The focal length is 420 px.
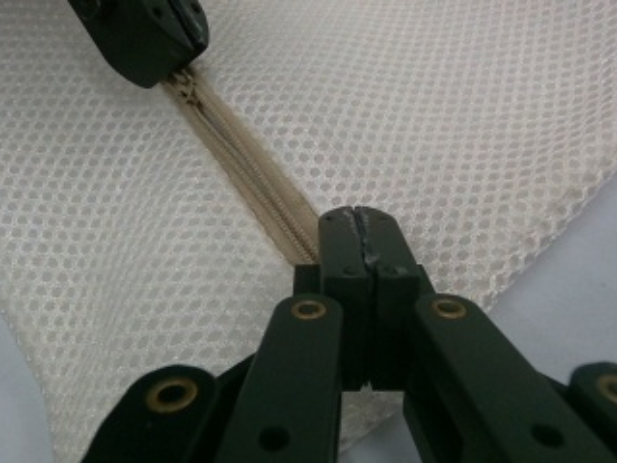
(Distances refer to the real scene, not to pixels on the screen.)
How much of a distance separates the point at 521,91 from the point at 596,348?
8.2cm

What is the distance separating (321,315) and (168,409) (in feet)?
0.09

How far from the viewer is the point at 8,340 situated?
0.12 metres

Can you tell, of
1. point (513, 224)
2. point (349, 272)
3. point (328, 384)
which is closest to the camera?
point (328, 384)

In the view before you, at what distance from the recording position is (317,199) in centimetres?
10.3

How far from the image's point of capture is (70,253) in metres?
0.10

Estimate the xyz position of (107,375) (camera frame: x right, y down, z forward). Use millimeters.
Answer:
(-40, 29, 86)

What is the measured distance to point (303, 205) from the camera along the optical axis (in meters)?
0.10

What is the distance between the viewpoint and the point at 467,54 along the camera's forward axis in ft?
0.47

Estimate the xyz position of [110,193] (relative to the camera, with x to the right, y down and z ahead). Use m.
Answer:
(-0.052, -0.010, 0.114)

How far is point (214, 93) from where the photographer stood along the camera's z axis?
0.460 feet

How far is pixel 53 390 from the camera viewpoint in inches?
3.61

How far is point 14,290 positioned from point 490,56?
0.506ft

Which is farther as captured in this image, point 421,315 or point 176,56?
point 176,56

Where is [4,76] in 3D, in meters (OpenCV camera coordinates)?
(-0.094, -0.048, 0.133)

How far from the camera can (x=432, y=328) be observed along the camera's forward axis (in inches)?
2.50

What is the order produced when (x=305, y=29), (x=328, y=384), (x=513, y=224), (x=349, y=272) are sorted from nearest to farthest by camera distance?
(x=328, y=384), (x=349, y=272), (x=513, y=224), (x=305, y=29)

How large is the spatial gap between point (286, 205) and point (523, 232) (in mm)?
62

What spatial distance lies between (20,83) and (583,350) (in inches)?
6.78

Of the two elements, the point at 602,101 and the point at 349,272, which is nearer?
the point at 349,272

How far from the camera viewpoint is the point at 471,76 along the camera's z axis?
138 millimetres

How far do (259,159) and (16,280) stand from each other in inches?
2.49

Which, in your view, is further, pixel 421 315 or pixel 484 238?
pixel 484 238
